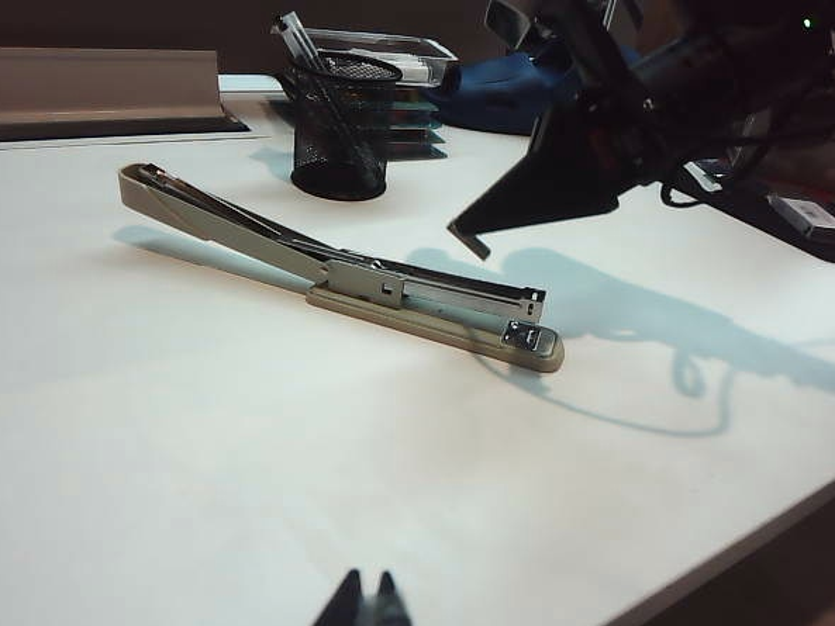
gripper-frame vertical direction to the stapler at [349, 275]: down
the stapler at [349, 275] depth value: 38.8 centimeters
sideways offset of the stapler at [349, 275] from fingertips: left by 4.2 centimeters
